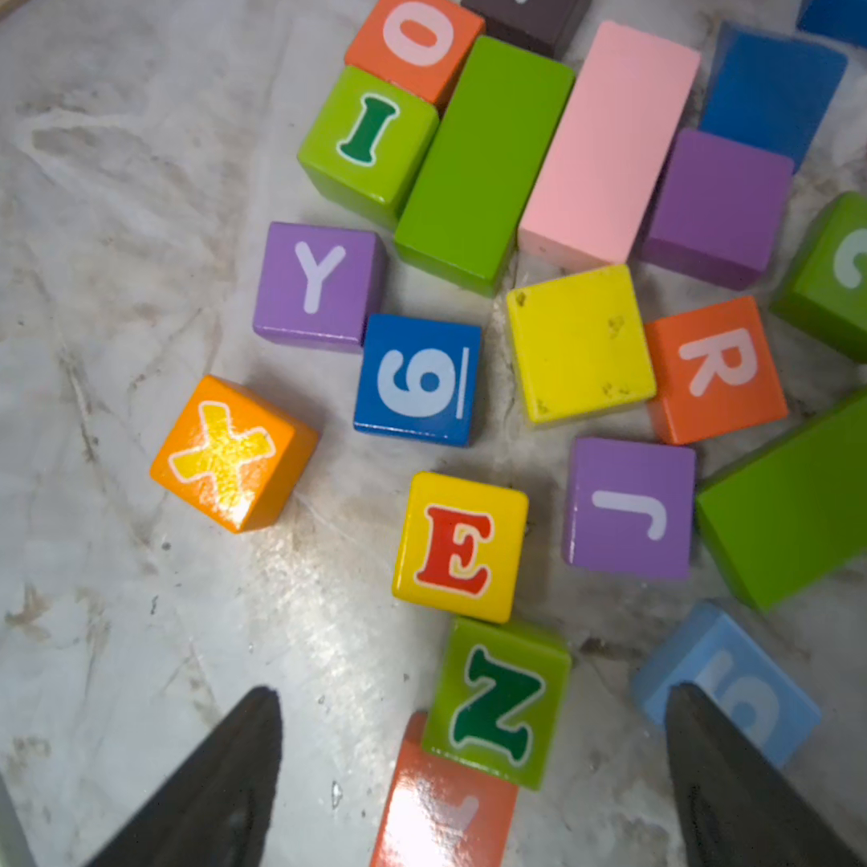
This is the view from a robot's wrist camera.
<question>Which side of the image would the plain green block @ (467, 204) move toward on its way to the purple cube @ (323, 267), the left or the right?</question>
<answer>left</answer>
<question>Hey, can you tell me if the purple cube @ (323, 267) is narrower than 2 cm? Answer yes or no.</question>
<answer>no</answer>
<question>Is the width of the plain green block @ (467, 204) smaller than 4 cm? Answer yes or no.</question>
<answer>yes</answer>
